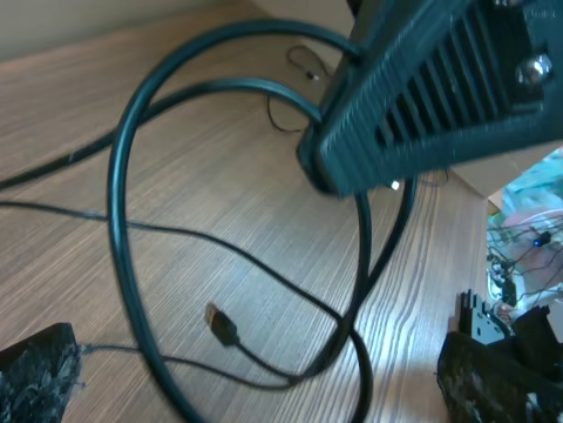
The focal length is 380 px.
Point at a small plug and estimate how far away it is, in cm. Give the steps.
Pixel: (222, 327)
Edge pixels: (205, 311), (238, 343)
Size in pixels = sqrt((238 - 205)^2 + (343 - 311)^2) = 46 px
True size ≈ 4.9 cm
Depth = focal length * true size / size in pixels = 380 * 4.9 / 46 = 40.5 cm
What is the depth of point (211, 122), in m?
0.598
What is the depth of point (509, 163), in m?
0.880
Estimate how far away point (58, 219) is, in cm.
39.2
